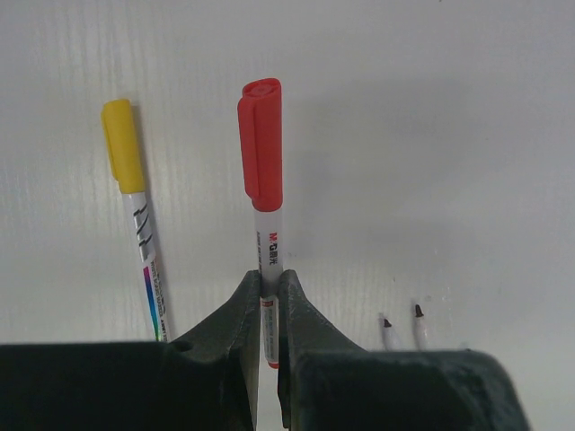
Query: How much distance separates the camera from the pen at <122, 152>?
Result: 15.7cm
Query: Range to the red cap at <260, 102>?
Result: 9.5cm
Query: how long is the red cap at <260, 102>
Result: 4.0cm
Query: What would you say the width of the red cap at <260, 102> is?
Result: 1.2cm
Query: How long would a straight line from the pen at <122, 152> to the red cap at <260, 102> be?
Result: 9.2cm
